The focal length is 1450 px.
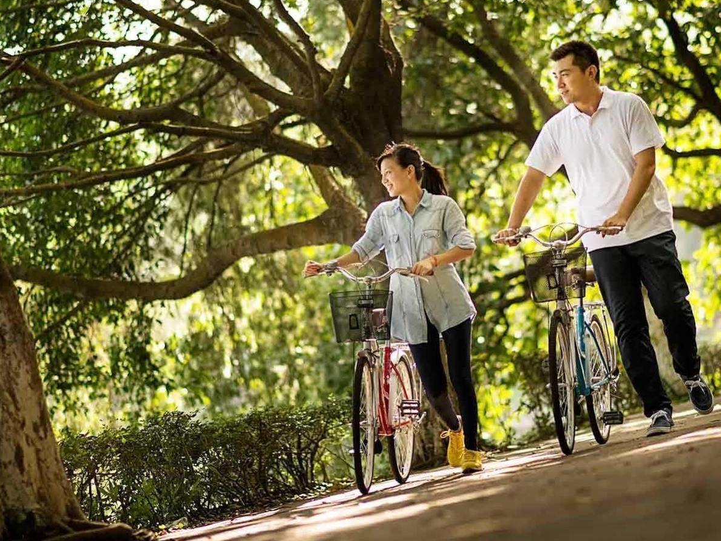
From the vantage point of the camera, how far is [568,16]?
74.0 feet

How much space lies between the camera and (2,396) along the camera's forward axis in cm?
875

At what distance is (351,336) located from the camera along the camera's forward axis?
10011 millimetres

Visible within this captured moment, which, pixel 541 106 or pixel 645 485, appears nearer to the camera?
pixel 645 485

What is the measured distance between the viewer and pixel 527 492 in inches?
274

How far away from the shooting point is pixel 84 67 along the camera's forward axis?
16352 mm

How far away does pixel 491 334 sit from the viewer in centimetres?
2313

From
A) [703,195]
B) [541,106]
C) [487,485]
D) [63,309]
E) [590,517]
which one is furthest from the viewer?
[703,195]

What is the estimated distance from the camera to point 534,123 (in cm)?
2245

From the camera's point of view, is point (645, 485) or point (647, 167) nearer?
point (645, 485)

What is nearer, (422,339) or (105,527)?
(105,527)

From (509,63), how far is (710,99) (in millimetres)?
3021

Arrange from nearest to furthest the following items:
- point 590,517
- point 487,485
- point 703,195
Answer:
point 590,517 < point 487,485 < point 703,195

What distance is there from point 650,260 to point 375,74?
620cm

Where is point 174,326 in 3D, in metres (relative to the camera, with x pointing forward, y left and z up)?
(22.75, 2.92, -0.87)

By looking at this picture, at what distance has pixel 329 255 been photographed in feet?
91.3

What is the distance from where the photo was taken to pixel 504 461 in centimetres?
1161

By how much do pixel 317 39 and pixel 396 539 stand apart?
1890 centimetres

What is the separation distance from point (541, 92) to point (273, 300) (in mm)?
5017

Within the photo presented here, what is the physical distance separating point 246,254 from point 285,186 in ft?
31.2

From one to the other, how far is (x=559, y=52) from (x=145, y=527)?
4.71 metres

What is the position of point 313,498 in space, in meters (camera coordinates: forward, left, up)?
(11.40, 0.36, -1.78)

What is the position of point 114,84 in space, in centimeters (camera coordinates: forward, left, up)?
(1785, 304, 229)
